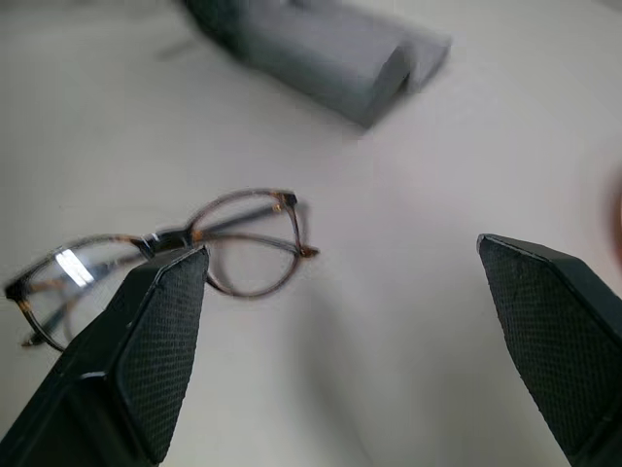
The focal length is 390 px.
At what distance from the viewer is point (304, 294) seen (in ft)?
0.579

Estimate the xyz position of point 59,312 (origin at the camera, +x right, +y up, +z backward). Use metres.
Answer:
(-0.108, -0.035, -0.167)

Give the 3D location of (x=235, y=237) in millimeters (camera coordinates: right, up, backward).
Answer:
(-35, -3, -192)

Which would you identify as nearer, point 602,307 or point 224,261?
point 602,307

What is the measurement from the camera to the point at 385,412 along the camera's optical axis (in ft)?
0.479

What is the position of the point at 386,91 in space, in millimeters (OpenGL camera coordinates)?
(52, 91, -247)

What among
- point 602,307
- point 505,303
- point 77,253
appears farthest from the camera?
point 77,253

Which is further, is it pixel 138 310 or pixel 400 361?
pixel 400 361

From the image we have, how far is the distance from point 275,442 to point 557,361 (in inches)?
4.05

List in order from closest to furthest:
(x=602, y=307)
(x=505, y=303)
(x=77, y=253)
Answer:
(x=602, y=307) < (x=505, y=303) < (x=77, y=253)

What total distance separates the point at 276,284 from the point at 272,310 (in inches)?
0.53

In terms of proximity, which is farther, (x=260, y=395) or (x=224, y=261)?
(x=224, y=261)

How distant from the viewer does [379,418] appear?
14.5 centimetres

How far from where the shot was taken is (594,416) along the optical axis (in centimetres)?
6.1

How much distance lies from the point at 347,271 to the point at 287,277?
0.029 metres

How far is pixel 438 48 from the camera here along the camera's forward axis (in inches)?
11.92

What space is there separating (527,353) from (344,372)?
0.288 ft

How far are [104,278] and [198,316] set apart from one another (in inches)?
4.22

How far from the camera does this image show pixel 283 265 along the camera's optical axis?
0.607 feet

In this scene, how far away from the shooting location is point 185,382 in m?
0.079

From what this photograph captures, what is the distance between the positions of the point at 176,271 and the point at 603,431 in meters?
0.079

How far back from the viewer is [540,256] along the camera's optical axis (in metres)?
0.076

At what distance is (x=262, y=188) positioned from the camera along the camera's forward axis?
0.210 metres
